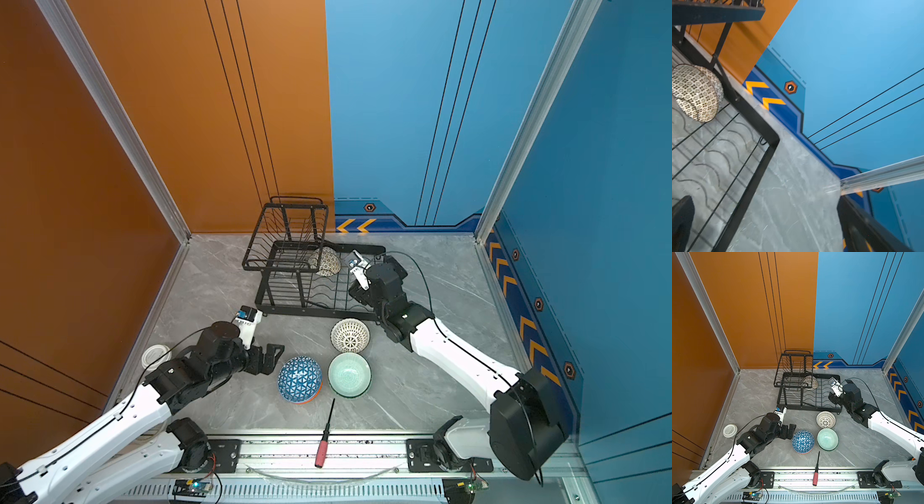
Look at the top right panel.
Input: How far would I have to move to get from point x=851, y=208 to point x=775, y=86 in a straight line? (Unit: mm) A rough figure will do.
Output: 442 mm or so.
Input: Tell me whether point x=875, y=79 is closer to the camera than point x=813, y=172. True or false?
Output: True.
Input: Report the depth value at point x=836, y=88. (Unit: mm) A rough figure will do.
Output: About 459 mm from the camera.
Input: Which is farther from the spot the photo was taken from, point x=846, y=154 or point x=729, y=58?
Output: My answer is point x=846, y=154.
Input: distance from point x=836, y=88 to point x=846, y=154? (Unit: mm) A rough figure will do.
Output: It comes to 266 mm.
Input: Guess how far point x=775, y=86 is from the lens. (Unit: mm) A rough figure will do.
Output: Somewhere near 483 mm.
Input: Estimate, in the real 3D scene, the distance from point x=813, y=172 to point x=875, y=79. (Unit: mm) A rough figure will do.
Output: Around 333 mm, point to point.
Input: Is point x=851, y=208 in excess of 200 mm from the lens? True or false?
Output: False.
